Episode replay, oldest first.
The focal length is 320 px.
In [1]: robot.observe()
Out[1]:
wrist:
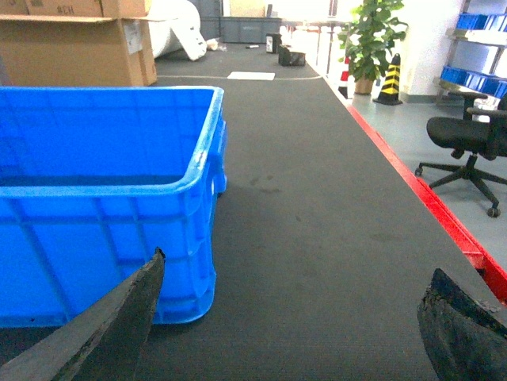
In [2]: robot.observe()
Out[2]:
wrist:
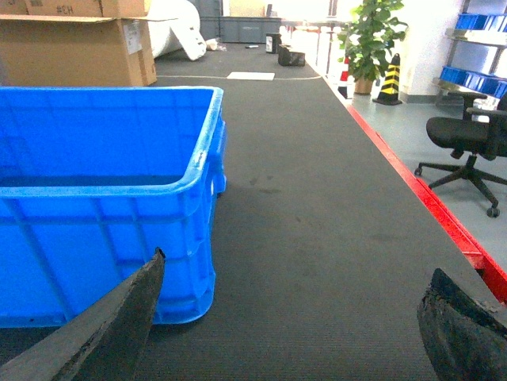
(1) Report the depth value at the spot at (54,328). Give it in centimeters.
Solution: 32.0 cm.
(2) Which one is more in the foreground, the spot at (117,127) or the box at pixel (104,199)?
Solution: The box at pixel (104,199).
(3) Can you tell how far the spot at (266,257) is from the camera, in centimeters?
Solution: 42.4 cm.
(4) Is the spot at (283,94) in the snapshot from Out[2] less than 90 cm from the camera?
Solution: No.
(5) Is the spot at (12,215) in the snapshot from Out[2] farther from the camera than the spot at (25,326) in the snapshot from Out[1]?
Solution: No.
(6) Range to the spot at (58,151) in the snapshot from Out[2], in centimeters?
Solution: 55.4 cm.
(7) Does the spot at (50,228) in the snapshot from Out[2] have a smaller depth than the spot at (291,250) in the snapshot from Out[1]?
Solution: Yes.
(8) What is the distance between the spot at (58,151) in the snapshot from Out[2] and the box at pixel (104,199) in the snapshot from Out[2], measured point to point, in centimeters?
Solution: 39.3 cm.
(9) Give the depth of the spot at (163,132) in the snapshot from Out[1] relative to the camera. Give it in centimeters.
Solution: 54.2 cm.
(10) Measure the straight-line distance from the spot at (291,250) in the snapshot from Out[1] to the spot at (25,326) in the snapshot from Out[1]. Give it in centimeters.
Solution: 31.0 cm.
